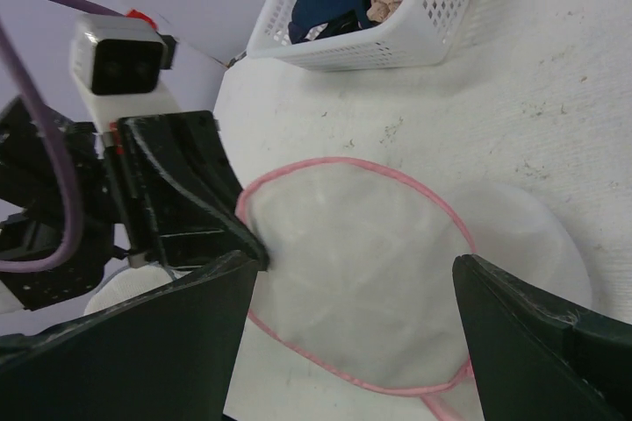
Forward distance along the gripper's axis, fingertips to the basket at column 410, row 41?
0.279 m
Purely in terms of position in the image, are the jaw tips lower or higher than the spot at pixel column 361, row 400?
higher
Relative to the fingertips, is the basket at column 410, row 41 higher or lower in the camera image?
higher
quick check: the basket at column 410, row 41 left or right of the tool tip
right
